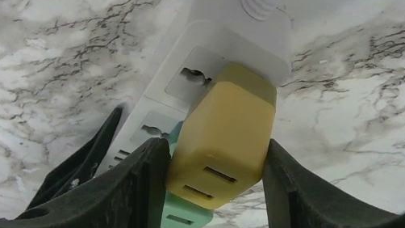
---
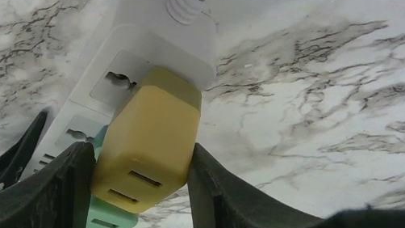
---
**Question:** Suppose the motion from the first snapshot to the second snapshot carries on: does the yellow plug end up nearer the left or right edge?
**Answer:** left

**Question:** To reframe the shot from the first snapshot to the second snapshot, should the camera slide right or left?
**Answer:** right

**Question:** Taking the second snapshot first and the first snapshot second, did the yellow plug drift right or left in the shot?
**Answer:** right

